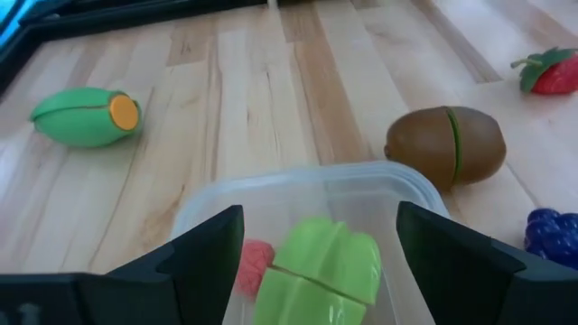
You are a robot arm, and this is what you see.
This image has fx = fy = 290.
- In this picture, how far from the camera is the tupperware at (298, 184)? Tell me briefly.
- Around 14.4 centimeters.
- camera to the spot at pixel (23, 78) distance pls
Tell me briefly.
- About 33.6 centimeters.
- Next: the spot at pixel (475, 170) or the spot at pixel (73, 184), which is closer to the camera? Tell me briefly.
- The spot at pixel (475, 170) is the nearer one.
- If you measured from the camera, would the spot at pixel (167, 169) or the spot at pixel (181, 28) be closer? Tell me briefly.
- The spot at pixel (167, 169) is in front.
